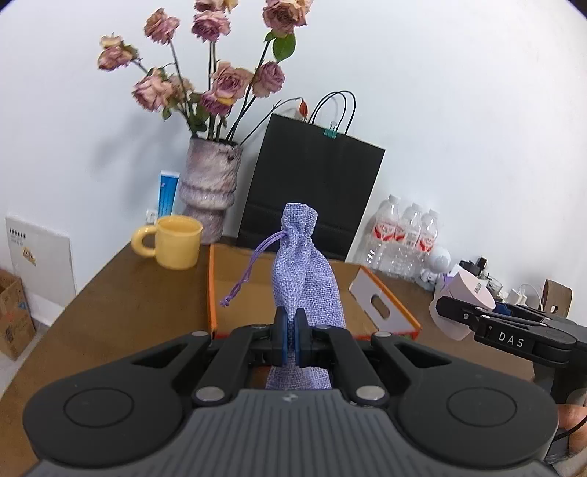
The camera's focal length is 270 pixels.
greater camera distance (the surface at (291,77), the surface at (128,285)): the surface at (291,77)
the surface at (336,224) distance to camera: 60 cm
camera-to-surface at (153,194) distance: 68 cm
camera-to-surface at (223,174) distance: 56 cm
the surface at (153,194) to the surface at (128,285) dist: 36 cm
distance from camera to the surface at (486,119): 63 cm
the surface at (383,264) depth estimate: 76 cm
